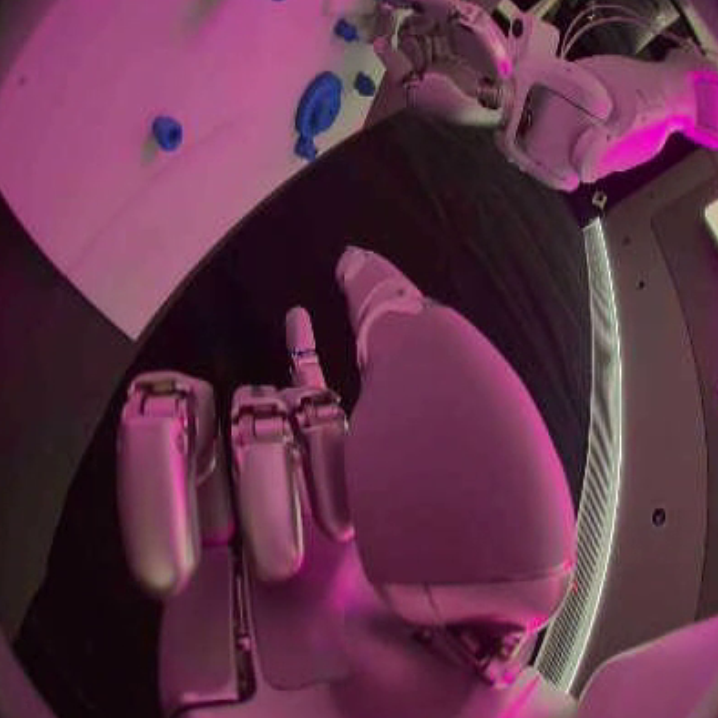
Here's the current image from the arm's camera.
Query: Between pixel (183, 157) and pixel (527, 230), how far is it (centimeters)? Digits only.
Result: 155.4
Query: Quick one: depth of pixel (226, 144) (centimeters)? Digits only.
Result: 14.8
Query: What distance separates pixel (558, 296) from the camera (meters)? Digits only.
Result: 1.143
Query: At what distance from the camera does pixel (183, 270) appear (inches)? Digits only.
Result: 7.7
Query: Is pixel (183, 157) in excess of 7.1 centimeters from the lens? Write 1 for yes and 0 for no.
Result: 1
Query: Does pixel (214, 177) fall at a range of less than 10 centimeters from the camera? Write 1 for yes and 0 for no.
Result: 0
